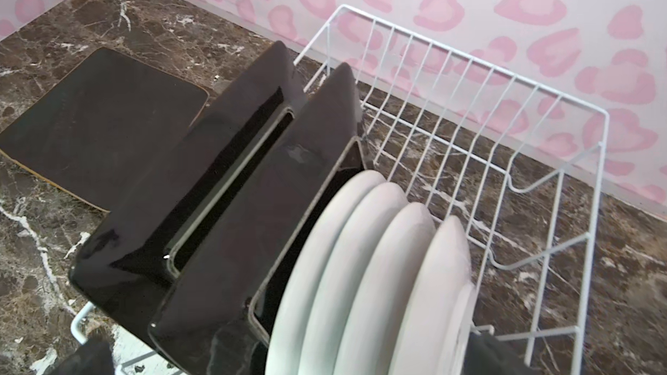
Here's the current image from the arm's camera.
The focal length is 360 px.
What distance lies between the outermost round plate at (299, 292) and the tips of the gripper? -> About 128 mm.
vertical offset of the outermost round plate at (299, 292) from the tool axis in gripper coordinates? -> Down 83 mm.
